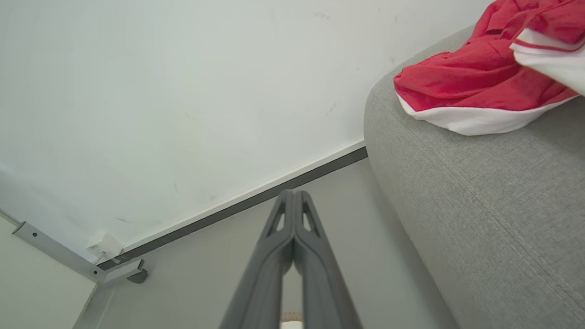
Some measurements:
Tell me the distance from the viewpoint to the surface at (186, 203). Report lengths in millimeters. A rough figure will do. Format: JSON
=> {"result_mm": 872}
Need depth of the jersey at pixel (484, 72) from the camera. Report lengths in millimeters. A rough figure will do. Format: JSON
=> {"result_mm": 225}
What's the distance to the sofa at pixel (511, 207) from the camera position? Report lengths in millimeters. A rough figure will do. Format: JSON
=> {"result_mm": 187}
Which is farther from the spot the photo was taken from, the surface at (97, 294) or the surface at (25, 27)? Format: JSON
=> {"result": "surface at (97, 294)"}
